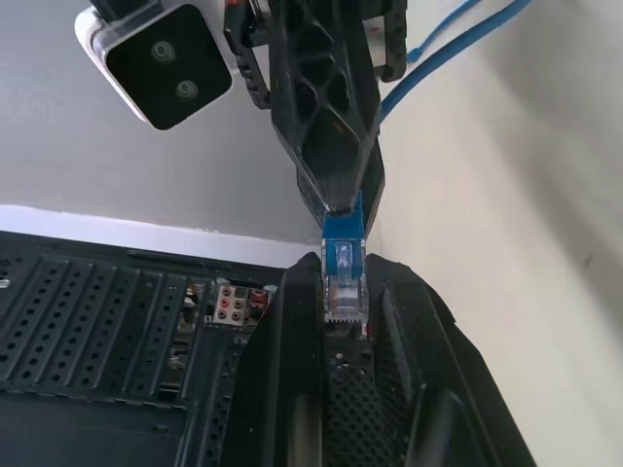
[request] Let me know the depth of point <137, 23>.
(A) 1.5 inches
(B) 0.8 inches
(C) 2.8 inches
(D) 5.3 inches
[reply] (D) 5.3 inches
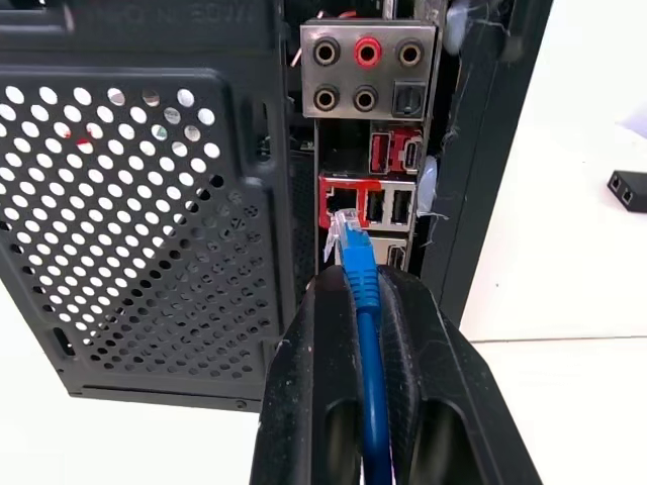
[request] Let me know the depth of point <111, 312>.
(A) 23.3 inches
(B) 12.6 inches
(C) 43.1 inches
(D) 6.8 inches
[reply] (D) 6.8 inches
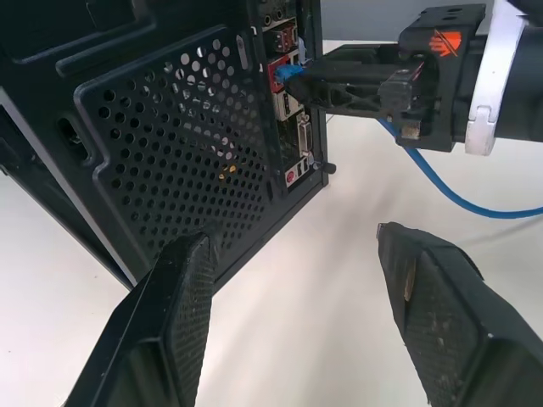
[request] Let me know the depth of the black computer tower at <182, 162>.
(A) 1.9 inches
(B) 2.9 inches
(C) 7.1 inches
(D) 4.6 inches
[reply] (C) 7.1 inches
